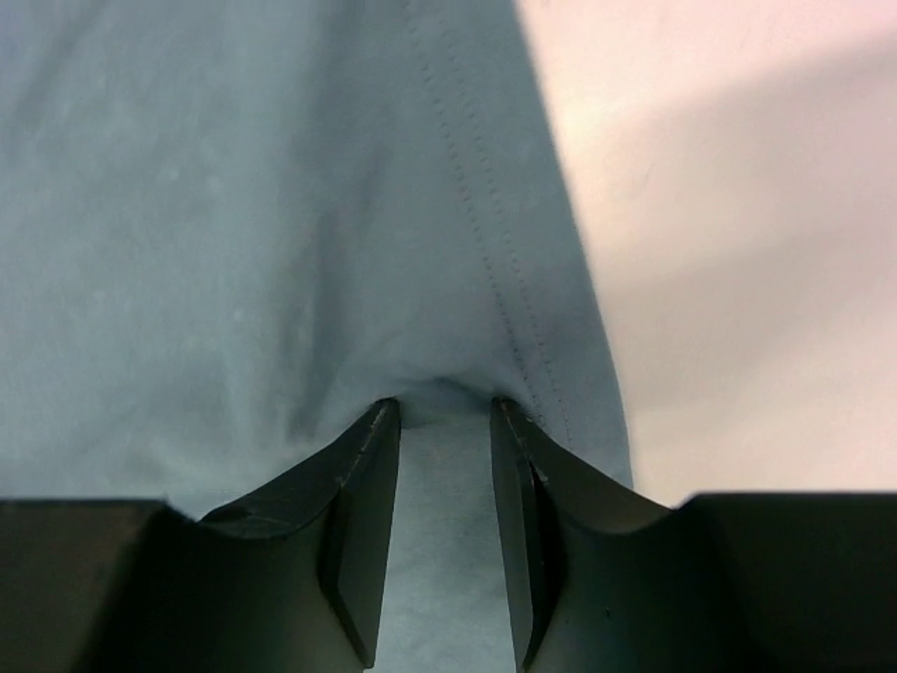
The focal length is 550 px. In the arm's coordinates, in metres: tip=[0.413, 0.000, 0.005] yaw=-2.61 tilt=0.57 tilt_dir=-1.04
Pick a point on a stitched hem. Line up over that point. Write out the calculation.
Stitched hem: at (491, 239)
Where the gripper would land: (444, 402)
Error right in the image ≈ 0.012 m
Error up in the image ≈ 0.045 m
Image right, in the arm's axes = (cos(yaw), sin(yaw)) = (cos(-2.61), sin(-2.61)) = (-0.862, -0.507)
Image up, in the arm's axes = (-sin(yaw), cos(yaw)) = (0.507, -0.862)
Move = error right * image right + error up * image up = 0.012 * (-0.862, -0.507) + 0.045 * (0.507, -0.862) = (0.012, -0.045) m
Target = tip + move = (0.413, 0.000) + (0.012, -0.045) = (0.425, -0.045) m
Length of the move = sqrt(0.012^2 + (-0.045)^2) = 0.047 m
Lined up before moving (within 0.02 m)? 0.047 >= 0.02, so no
